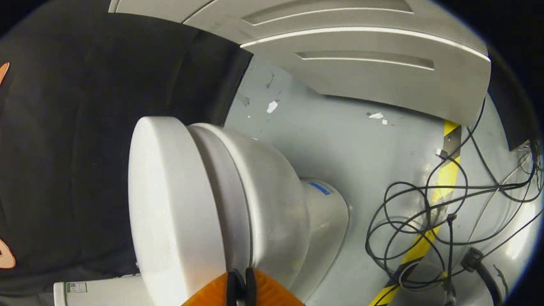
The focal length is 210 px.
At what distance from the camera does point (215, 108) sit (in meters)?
0.954

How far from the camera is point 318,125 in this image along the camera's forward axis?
0.642 metres

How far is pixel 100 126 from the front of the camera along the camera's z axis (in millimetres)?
586

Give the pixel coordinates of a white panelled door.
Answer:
(337, 23)

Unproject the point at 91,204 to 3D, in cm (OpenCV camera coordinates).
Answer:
(-77.5, 21.1, 62.7)

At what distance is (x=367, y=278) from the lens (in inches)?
17.22

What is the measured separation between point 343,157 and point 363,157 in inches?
2.39

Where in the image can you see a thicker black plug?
(474, 260)

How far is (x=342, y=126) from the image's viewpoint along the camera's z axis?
0.592 m

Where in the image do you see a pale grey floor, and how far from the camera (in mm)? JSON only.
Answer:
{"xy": [351, 138], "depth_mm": 573}

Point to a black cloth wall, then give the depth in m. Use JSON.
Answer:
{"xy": [82, 164], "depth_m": 0.565}

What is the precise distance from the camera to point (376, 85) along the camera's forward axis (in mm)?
385

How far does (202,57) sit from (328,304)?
117.3 cm

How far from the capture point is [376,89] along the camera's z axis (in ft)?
1.327

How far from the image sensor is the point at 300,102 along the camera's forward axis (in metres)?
0.685

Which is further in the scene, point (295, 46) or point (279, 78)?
point (279, 78)

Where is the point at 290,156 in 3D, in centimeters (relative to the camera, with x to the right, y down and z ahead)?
(6.2, 1.3, 69.4)

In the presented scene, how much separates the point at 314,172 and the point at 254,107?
1.254ft

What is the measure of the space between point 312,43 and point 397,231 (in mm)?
495

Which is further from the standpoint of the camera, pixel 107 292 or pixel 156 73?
pixel 156 73

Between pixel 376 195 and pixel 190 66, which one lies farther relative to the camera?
pixel 190 66
